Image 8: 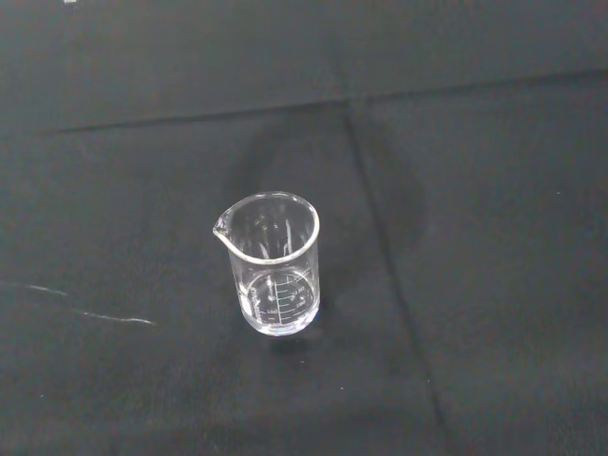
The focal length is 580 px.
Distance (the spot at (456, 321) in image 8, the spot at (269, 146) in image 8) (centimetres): 27.1
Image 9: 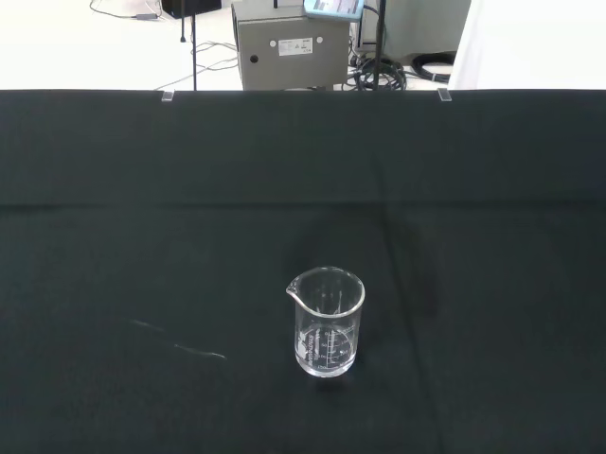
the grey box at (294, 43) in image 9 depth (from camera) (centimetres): 196.4
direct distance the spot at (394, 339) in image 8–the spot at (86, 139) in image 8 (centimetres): 39.7
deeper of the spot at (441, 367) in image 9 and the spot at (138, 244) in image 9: spot at (138, 244) in image 9
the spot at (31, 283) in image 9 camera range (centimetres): 68.7
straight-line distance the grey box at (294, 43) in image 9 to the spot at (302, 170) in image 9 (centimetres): 121.6
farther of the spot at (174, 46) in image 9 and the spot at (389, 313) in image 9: spot at (174, 46) in image 9
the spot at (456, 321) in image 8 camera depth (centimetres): 45.9
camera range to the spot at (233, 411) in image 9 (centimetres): 56.2
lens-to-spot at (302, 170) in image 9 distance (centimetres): 87.5
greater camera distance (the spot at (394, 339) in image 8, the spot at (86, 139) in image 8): spot at (86, 139) in image 8
